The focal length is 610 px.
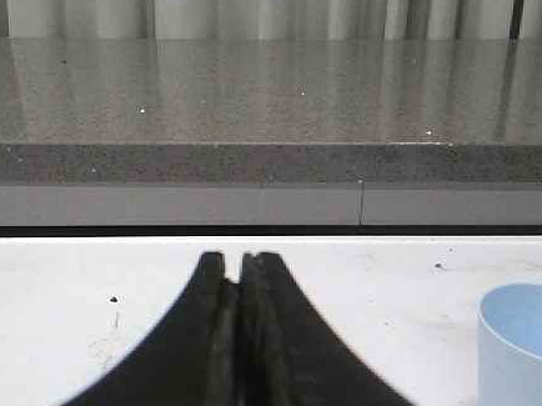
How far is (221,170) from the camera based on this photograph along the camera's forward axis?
0.58 meters

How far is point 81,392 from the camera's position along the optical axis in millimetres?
71

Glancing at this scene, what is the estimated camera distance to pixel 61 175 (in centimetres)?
57.3

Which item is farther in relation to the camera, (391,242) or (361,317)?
(391,242)

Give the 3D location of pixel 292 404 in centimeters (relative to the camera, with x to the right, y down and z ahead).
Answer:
(0.2, 2.3, 7.3)

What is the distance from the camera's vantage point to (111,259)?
21.94 inches

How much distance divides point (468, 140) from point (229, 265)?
25.2cm

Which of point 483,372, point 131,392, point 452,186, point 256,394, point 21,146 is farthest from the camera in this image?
point 452,186

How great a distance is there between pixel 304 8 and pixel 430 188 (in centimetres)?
67.2

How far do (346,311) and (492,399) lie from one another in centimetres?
15.6

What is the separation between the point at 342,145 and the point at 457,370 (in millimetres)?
223

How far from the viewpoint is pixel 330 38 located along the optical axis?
1.16 metres

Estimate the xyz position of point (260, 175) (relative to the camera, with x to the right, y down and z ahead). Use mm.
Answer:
(-10, -26, 581)

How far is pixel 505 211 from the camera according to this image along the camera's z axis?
24.18 inches

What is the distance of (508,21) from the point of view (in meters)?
1.16

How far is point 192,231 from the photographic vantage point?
0.61 m

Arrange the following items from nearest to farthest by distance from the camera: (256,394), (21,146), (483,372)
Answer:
(256,394) < (483,372) < (21,146)

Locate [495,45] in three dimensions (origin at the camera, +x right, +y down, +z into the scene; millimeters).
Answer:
(403, -284, 1109)

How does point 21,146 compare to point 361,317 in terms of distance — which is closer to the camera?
point 361,317

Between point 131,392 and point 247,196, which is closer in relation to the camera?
point 131,392

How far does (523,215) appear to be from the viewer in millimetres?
617

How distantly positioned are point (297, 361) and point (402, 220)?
1.793 ft

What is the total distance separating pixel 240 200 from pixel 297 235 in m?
0.07
